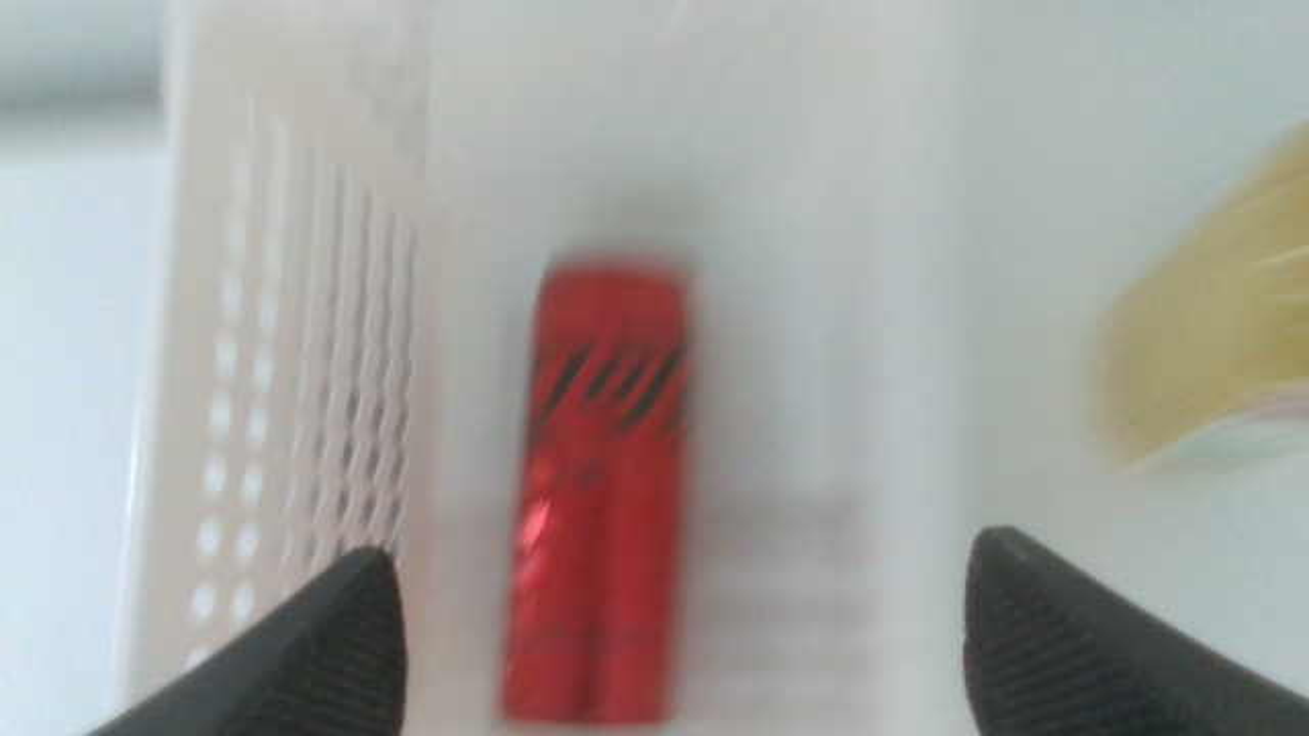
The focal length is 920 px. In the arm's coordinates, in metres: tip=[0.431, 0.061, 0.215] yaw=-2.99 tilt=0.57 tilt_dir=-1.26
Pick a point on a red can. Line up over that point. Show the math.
Red can: pixel (588, 655)
Spot straight below the gripper: (734, 575)
Offset right in the image ≈ -0.035 m
Offset up in the image ≈ -0.017 m
Image right, in the arm's axes = (cos(yaw), sin(yaw)) = (cos(-2.99), sin(-2.99)) = (-0.989, -0.151)
Image up, in the arm's axes = (-sin(yaw), cos(yaw)) = (0.151, -0.989)
Move = offset right × image right + offset up × image up = -0.035 × (-0.989, -0.151) + (-0.017) × (0.151, -0.989) = (0.032, 0.022) m
Target = tip + move = (0.431, 0.061) + (0.032, 0.022) = (0.463, 0.083) m
Distance to move = √(0.032² + 0.022²) = 0.039 m
Lined up to begin with (within 0.02 m)? 0.039 ≥ 0.02, so no
